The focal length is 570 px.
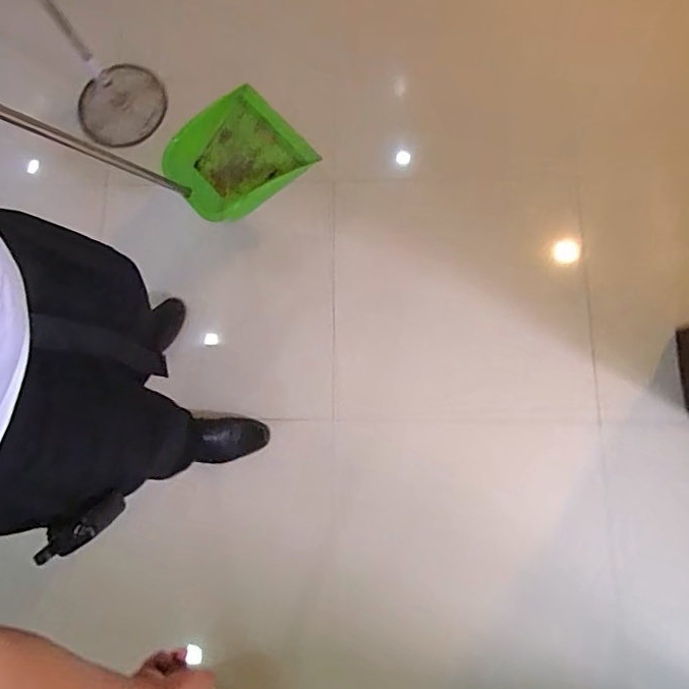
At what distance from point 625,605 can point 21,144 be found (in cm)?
174.8

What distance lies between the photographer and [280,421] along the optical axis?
131.1 centimetres

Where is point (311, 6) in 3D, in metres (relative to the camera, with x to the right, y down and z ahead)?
(-0.117, -1.191, 1.947)

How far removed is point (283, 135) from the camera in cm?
117.0

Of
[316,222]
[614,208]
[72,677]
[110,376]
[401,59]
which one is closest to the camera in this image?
[72,677]

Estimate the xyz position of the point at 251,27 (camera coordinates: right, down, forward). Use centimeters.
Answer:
(-33.3, -113.2, 196.5)

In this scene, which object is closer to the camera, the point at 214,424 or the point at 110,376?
the point at 110,376

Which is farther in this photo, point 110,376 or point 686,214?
point 686,214

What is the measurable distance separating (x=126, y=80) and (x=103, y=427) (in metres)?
1.185

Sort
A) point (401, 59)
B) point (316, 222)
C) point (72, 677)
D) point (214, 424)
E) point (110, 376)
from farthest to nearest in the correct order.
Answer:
point (401, 59), point (316, 222), point (214, 424), point (110, 376), point (72, 677)

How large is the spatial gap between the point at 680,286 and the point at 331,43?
5.467 feet

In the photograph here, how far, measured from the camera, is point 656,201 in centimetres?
230.5

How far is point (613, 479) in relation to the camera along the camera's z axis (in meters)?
1.388

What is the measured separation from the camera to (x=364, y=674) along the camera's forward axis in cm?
124.2

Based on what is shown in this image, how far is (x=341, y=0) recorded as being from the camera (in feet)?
6.372

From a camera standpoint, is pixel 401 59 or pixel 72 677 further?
pixel 401 59

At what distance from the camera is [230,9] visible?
193.8 cm

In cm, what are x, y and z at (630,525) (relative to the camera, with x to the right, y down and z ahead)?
(65.6, 41.6, 138.7)

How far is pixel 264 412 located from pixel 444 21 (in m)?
1.562

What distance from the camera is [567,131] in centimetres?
225.9

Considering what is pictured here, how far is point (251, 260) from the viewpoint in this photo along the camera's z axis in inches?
55.41

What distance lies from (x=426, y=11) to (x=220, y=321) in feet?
4.600

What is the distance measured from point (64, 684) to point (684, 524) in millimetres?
1313
